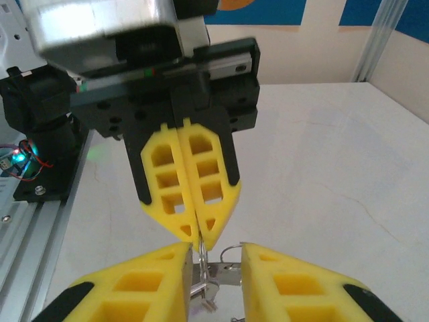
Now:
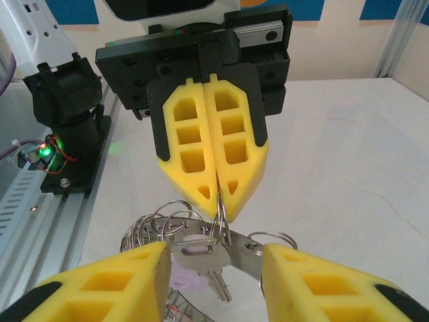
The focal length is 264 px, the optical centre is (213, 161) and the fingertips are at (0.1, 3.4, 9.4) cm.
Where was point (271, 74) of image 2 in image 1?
[243, 99]
